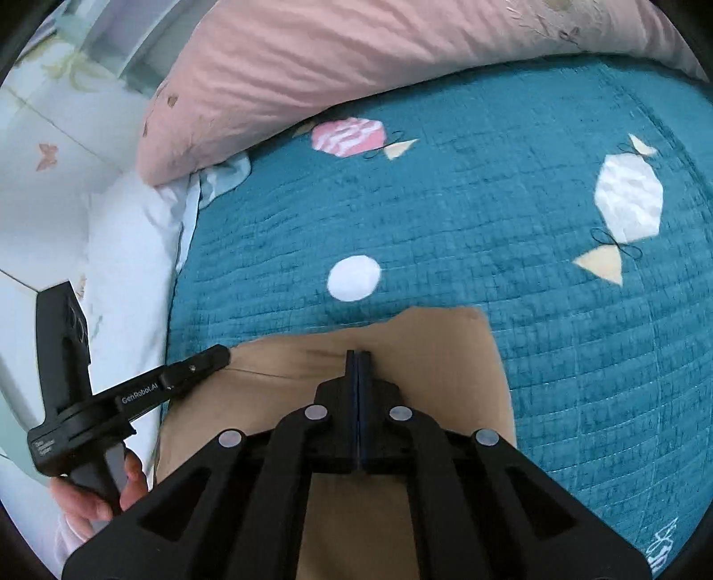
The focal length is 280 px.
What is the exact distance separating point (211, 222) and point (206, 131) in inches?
5.25

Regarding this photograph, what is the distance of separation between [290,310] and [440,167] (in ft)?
0.567

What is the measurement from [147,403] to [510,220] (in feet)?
0.842

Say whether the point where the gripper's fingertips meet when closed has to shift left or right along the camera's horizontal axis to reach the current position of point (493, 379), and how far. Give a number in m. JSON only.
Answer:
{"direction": "right", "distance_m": 0.059}

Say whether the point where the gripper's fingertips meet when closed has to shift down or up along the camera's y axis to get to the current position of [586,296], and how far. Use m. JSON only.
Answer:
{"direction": "up", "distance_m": 0.034}

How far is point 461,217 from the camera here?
0.181m

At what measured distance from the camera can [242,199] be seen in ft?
1.057

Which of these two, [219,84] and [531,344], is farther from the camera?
[219,84]

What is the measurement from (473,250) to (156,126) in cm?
40.4

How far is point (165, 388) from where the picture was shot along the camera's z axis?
134 mm

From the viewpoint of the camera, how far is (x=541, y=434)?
0.387ft

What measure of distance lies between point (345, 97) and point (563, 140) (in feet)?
0.717

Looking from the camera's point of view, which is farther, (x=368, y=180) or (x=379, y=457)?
(x=368, y=180)

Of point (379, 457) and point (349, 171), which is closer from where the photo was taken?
point (379, 457)

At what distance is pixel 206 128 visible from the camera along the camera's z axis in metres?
0.248

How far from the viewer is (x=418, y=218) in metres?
0.198

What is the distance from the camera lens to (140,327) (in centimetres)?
29.3

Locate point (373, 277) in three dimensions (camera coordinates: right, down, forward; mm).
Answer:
(12, -11, 200)

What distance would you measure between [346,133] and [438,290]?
206 mm

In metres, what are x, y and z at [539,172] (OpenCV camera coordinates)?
(0.138, -0.091, 0.159)

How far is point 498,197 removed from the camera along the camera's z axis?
172mm

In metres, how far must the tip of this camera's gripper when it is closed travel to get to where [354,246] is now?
0.115

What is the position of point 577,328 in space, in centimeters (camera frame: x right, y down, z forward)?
(13.3, 2.1, 12.5)

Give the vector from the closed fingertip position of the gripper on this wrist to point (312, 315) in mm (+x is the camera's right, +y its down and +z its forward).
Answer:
(-36, -19, 87)

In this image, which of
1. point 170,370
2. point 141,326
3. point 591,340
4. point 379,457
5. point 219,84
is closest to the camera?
point 379,457

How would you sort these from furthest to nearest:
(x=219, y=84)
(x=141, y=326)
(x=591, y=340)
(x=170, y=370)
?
(x=141, y=326)
(x=219, y=84)
(x=170, y=370)
(x=591, y=340)

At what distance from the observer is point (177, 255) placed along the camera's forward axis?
1.165ft
